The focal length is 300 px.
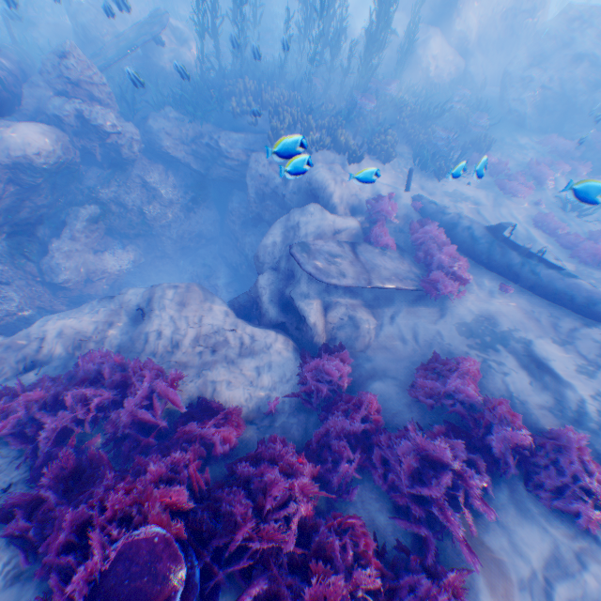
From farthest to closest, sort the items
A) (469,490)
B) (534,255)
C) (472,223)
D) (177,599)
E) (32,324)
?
(472,223), (534,255), (32,324), (469,490), (177,599)

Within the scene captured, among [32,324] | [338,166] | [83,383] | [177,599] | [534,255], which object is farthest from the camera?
[338,166]

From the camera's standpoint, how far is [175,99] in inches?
493

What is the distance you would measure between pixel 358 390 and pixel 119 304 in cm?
653

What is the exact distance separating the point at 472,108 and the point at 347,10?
88.4ft

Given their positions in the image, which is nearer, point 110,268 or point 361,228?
point 361,228

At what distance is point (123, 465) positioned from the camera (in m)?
4.38

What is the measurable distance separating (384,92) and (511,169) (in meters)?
7.11

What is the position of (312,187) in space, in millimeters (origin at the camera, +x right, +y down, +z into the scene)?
(415, -4004, 10633)

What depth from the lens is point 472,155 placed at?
14.2 m

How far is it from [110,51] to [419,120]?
13999mm

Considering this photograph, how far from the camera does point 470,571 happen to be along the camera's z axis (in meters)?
3.98

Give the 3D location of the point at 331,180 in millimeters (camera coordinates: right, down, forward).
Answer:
(1092, -4156, 10430)

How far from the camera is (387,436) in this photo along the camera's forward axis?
5.27m

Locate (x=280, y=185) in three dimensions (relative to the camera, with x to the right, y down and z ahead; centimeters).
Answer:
(-78, -442, 1154)

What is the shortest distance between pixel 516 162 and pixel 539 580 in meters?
16.6

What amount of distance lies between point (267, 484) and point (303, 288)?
198 inches

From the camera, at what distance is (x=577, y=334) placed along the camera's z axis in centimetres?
714

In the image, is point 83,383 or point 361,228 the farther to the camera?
point 361,228

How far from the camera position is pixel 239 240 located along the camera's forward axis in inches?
539

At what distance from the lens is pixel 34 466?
4.53m

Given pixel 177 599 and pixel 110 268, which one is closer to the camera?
pixel 177 599

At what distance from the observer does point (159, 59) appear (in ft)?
46.3
